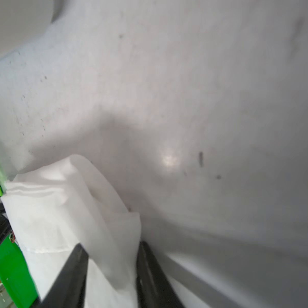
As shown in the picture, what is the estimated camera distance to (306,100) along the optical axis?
44mm

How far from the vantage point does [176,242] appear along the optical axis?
8.0 cm

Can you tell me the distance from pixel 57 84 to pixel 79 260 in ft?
0.264

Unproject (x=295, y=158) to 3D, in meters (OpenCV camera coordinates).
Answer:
(0.031, 0.001, 0.048)

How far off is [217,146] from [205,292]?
0.207ft

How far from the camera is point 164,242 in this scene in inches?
3.32

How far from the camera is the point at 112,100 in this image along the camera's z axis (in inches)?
2.63

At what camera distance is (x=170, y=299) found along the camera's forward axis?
0.062 metres

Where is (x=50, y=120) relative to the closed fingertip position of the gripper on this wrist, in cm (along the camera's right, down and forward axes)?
(-4.4, -7.0, 0.6)

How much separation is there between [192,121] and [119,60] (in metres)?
0.032

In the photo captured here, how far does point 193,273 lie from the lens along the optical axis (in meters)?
0.081

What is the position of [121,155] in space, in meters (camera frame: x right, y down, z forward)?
(-0.015, 0.001, 0.077)

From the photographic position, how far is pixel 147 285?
6.9 centimetres

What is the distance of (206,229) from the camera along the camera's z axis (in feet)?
0.225

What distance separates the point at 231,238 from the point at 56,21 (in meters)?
0.103

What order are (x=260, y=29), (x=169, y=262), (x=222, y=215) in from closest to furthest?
(x=260, y=29)
(x=222, y=215)
(x=169, y=262)

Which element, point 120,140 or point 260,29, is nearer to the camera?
point 260,29

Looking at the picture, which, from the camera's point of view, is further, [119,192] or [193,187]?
[119,192]

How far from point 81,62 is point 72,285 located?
0.270 ft

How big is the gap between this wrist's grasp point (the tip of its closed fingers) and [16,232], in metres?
0.102

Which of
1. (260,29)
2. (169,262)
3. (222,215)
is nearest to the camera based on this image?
(260,29)

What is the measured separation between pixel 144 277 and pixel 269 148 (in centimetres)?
6.3

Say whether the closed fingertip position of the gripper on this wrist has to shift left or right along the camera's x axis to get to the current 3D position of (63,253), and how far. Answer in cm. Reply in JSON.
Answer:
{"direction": "left", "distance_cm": 3.3}

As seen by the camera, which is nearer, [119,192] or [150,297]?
[150,297]

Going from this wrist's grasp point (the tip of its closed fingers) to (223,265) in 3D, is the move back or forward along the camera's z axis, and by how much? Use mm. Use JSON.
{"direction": "back", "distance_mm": 22}

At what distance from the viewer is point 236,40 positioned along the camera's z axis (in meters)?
0.045

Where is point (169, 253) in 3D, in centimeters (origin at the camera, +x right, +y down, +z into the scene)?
(0.6, 4.3, 8.5)
